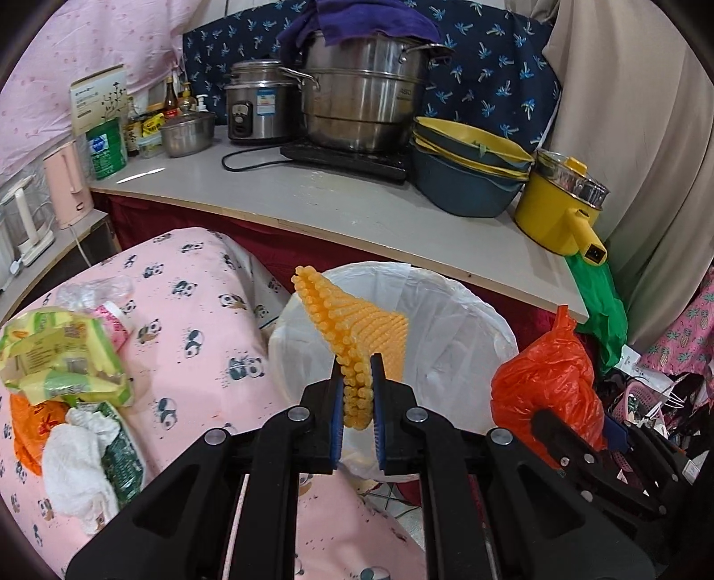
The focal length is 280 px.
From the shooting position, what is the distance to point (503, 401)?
13.8cm

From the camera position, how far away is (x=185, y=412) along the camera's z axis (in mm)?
195

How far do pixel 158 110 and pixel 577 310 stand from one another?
4.455ft

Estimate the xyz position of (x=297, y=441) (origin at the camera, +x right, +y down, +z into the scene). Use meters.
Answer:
(-0.017, 0.042, 0.067)

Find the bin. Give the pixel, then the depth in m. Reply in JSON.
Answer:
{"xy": [469, 321], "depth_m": 0.317}

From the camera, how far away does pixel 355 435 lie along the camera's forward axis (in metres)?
0.24

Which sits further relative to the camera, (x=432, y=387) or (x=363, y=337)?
(x=432, y=387)

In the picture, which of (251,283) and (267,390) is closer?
(267,390)

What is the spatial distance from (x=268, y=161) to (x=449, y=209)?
1.351ft

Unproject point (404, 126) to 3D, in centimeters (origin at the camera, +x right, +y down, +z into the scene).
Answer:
(9.8, -34.5, 50.2)

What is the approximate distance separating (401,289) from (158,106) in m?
1.17

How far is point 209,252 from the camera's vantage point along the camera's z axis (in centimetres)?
35.1

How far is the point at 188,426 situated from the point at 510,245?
1.670 feet

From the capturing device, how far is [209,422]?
0.19 meters

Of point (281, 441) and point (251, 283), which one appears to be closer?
point (281, 441)

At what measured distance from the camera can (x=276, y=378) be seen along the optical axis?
223mm

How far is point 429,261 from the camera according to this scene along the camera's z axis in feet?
1.14

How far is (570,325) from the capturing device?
16.9 cm
